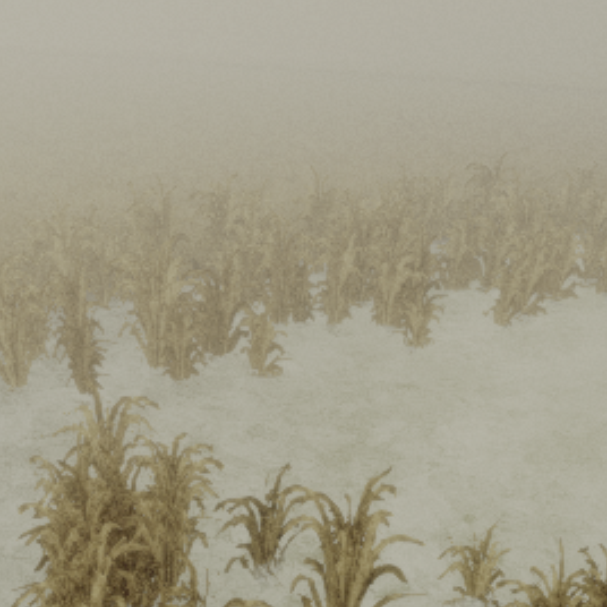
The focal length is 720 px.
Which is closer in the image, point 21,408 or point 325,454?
point 325,454

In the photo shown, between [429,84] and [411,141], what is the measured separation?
2148 centimetres

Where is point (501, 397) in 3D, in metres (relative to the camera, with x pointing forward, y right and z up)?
(10.58, 3.00, -1.40)

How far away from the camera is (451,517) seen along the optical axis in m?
8.18

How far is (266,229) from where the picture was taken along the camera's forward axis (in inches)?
490

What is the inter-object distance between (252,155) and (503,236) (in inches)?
436

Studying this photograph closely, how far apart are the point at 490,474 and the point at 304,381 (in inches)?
122

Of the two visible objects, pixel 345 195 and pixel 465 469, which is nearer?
pixel 465 469

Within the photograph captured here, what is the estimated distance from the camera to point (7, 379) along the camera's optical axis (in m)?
9.99

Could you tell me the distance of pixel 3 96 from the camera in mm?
34187

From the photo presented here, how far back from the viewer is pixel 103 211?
16.3m

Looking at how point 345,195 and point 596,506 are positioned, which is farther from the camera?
point 345,195

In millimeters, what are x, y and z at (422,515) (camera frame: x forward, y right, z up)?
(8203, 1392, -2410)

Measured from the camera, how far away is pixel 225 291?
1041 centimetres

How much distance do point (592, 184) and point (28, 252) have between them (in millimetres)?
12543

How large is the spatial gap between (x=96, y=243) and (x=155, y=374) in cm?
289

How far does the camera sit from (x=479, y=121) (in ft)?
100

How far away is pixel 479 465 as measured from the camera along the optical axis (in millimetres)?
9081

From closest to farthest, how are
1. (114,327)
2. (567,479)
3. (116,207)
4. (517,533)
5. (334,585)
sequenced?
(334,585) < (517,533) < (567,479) < (114,327) < (116,207)

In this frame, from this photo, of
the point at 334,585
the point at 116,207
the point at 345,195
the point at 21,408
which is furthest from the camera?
the point at 116,207

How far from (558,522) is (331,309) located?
5065 mm

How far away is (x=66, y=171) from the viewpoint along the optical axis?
20.0 metres
